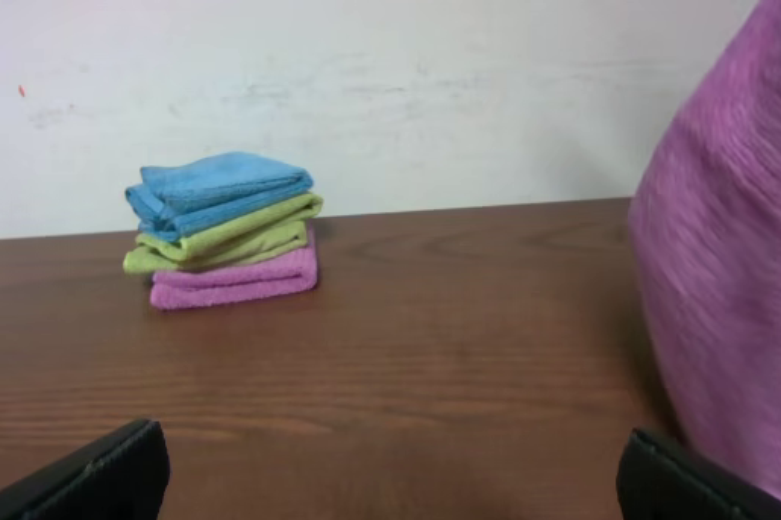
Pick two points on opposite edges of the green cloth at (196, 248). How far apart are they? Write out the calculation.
Actual span ≈ 18.0 cm
Endpoints: (123, 266), (304, 222)
Span in the image = √((304 - 123)² + (266 - 222)²) = 186 px
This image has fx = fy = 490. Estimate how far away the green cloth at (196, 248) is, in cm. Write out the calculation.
Distance from the camera = focal length · actual span / span in the image = 490 · 18.0 / 186 = 47.4 cm
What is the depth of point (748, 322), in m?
0.224
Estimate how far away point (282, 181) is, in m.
0.481
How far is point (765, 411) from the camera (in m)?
0.228
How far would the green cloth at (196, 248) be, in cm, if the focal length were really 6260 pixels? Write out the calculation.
Distance from the camera = focal length · actual span / span in the image = 6260 · 18.0 / 186 = 605.8 cm
